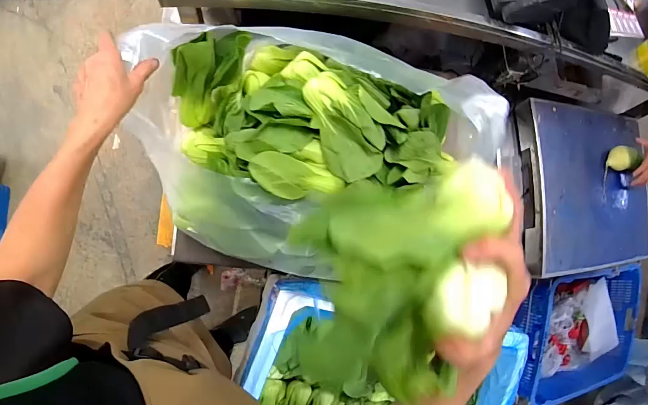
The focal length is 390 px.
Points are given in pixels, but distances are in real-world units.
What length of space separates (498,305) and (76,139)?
39.3 cm

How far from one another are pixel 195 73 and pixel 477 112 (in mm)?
368

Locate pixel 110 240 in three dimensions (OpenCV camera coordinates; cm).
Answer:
(-75.7, 15.1, 124.5)

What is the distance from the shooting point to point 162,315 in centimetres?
46.2

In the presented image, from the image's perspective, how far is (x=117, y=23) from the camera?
4.345 feet

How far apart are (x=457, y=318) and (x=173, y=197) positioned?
0.432 m

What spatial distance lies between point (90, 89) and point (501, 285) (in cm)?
41.3

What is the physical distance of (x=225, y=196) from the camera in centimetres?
48.6

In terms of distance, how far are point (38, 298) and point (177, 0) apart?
547mm

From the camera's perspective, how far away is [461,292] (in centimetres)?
24.0

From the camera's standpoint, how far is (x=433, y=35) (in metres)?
1.252

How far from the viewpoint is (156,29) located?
427 mm

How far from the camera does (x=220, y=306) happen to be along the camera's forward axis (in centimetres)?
127.3

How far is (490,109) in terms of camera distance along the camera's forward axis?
340 mm

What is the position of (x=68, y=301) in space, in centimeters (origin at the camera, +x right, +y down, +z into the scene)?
(-93.7, 40.9, 121.5)

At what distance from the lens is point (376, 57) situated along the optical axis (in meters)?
0.606

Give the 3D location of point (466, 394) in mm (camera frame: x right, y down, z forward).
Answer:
(148, 179, 322)

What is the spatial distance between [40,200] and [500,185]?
39.4 cm
